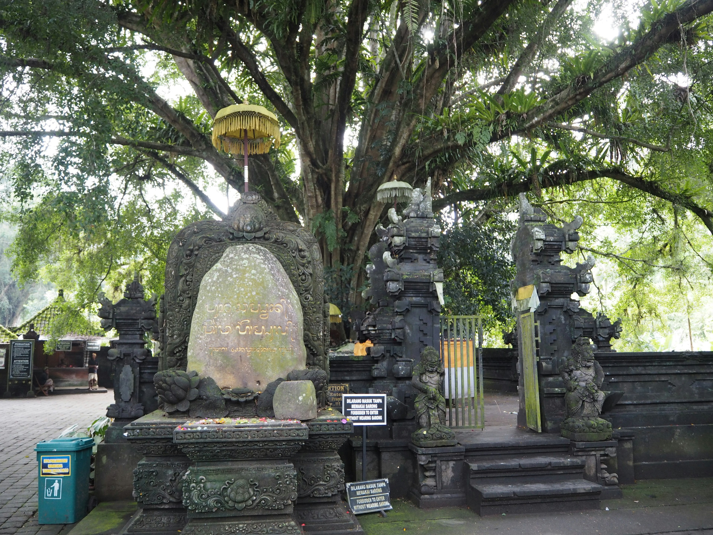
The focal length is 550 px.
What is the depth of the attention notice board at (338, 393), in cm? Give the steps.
Endpoints: (338, 383), (338, 406)
Physical span: about 28.4 cm
Span in the image = 406 - 383 = 23 px
Distance = focal length * physical span / span in the image = 550 * 28.4 / 23 = 679.1 cm
